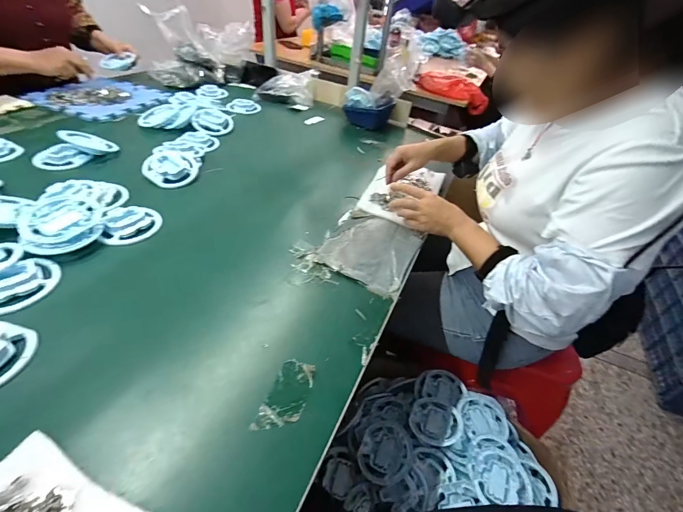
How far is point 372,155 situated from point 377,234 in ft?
1.290

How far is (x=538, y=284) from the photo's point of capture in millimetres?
485

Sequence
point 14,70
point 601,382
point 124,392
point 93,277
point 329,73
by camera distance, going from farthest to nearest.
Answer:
point 329,73 → point 601,382 → point 14,70 → point 93,277 → point 124,392

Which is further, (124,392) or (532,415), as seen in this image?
(532,415)

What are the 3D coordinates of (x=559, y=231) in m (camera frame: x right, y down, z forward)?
(0.309, -0.035, 0.469)

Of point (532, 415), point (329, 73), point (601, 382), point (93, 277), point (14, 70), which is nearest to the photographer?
point (93, 277)

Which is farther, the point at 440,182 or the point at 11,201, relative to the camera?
the point at 440,182

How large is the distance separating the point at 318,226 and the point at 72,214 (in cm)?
41.3

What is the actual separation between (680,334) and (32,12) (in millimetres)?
2562

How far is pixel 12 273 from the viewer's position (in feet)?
1.521

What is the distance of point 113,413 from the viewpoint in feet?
1.361

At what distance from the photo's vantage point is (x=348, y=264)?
1.881 ft

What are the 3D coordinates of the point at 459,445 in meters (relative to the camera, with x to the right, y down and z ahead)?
(0.243, 0.390, 0.683)

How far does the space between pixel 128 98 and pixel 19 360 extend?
3.052ft

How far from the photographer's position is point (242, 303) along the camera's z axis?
0.530 meters

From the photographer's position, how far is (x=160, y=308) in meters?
0.482

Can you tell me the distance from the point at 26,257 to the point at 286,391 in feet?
1.446

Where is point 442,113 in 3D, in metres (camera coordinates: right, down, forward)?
(0.491, -0.691, 1.613)

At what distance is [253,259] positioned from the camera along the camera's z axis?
1.858ft

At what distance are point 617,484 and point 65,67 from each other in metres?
2.166

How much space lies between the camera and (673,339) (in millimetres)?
1373

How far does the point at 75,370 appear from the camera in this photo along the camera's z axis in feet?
1.346

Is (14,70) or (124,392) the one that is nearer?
(124,392)
